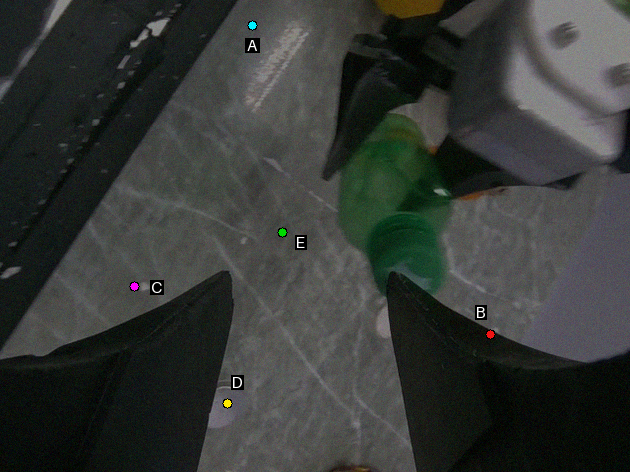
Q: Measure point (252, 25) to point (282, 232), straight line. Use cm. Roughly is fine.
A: 21
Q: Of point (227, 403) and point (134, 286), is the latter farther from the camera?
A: No
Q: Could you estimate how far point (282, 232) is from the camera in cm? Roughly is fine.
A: 43
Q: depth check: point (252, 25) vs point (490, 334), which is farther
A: point (252, 25)
